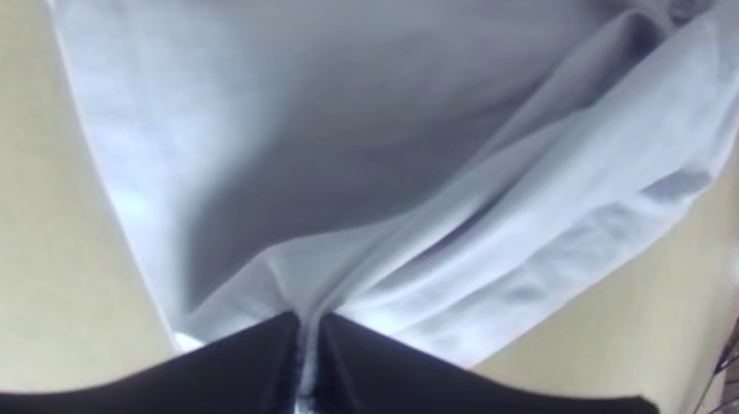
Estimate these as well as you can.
Say how far the spot at pixel (317, 122) is from the spot at pixel (10, 68). Give it in inches. A rough figure will do.
roughly 4 in
What is the depth value of the t-shirt at (299, 75), in inches? A rough figure will do.
roughly 6 in
Camera distance of the spot at pixel (698, 297), in inches? A rough figure will do.
roughly 17 in
How far does the camera sit from the spot at pixel (154, 278), in inches? A rough figure will do.
roughly 6 in
Please tell me the depth of the spot at pixel (10, 68) as seen from the camera. Give it in inches. A rough figure will do.
roughly 5 in
Find the distance between the spot at pixel (391, 186) and the t-shirt at (299, 75). Give it in inches. A rough figure will do.
roughly 2 in
